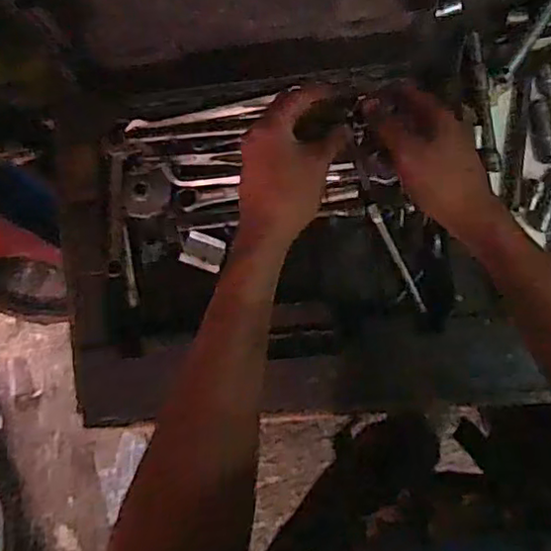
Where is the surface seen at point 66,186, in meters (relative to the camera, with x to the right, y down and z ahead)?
(-0.274, -0.124, 0.808)

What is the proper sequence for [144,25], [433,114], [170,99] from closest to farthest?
[433,114]
[144,25]
[170,99]

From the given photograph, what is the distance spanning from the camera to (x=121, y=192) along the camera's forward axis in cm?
79.8

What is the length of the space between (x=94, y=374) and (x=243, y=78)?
0.422 metres

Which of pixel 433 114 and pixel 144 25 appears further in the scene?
pixel 144 25

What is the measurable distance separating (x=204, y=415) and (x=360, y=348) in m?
0.366

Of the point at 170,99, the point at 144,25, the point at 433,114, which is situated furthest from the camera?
the point at 170,99

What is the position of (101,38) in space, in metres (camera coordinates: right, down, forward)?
(-0.203, -0.279, 0.682)

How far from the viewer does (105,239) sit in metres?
0.812

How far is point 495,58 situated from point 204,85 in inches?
14.73

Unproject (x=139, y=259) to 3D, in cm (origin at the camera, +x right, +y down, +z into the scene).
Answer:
(-17.7, -3.0, 82.2)

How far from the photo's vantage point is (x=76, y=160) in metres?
0.780

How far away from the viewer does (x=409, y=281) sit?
0.786 metres

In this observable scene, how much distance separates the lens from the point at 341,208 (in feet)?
2.576

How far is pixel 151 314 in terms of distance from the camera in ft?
2.723

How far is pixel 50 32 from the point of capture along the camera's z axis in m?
0.654

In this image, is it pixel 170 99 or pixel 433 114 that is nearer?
pixel 433 114

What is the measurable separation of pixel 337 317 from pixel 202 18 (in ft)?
1.296

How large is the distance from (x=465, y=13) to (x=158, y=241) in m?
0.497

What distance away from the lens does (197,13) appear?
68.2 centimetres

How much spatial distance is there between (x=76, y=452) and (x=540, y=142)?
4.460 ft

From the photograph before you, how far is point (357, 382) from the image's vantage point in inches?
30.80
